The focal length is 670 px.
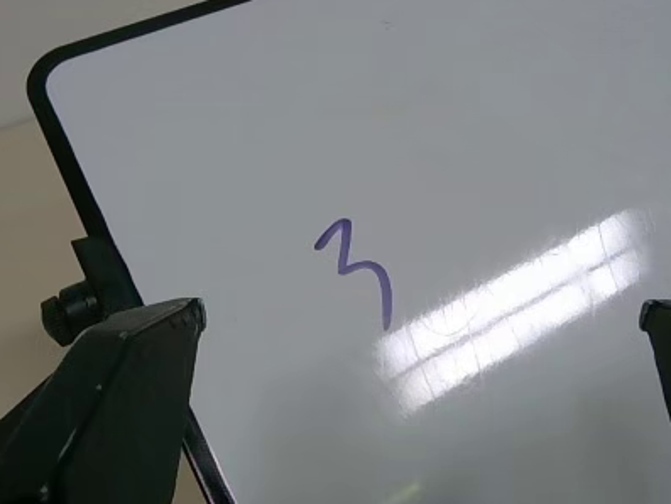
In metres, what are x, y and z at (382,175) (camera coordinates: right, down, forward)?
(0.014, -0.022, 0.191)

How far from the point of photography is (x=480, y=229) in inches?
7.35

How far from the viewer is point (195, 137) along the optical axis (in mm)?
191

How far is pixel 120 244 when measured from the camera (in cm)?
17.8

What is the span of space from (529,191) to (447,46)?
0.183 feet

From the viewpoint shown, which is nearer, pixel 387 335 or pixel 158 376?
pixel 158 376

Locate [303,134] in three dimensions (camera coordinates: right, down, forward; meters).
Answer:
(-0.009, -0.034, 0.194)

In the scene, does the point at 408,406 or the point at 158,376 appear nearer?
the point at 158,376

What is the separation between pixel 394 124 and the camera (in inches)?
7.78

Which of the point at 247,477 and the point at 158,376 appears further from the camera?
the point at 247,477

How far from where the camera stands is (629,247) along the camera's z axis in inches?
7.42

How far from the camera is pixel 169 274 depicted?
176 mm

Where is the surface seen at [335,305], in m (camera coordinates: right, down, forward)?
(0.000, 0.014, 0.176)

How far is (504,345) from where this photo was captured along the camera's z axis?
174mm

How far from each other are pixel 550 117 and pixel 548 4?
0.047 metres

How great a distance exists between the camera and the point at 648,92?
211mm

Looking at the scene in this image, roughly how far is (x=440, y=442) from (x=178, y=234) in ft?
0.287

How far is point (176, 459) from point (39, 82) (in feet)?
0.476

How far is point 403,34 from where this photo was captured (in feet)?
0.692

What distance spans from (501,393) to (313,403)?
0.048m

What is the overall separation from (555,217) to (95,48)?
145mm
